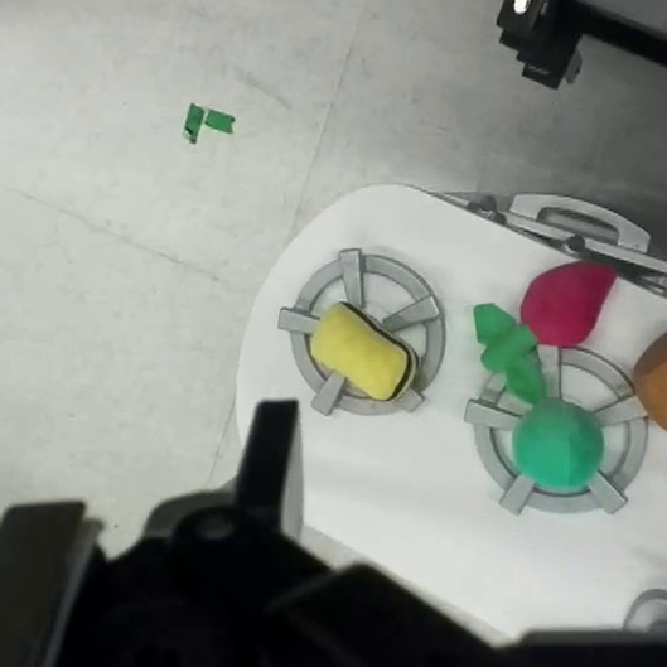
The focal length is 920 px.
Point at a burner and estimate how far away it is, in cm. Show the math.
Pixel: (359, 275)
Edges: (297, 363), (439, 304)
Span in the image = sqrt((439 - 297)^2 + (363 - 304)^2) = 154 px
Actual span ≈ 13.7 cm
Depth = focal length * actual span / span in the image = 920 * 13.7 / 154 = 81.8 cm
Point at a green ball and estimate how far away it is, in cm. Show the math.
Pixel: (556, 433)
Edges: (522, 418), (595, 472)
Span in the image = sqrt((595 - 522)^2 + (472 - 418)^2) = 91 px
Actual span ≈ 6.8 cm
Depth = focal length * actual span / span in the image = 920 * 6.8 / 91 = 68.7 cm
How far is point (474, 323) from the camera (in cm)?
76.1
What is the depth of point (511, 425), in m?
0.748
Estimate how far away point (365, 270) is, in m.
0.787
